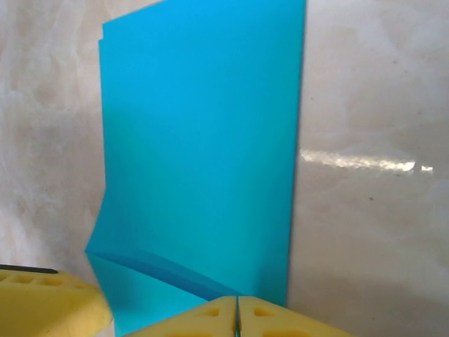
Question: lateral/vertical alignment correction for the blue paper at 201,75
Answer: 1.2 centimeters to the left, 6.3 centimeters up

Question: From the camera, how far is the blue paper at 201,75?
Answer: about 10.3 centimeters

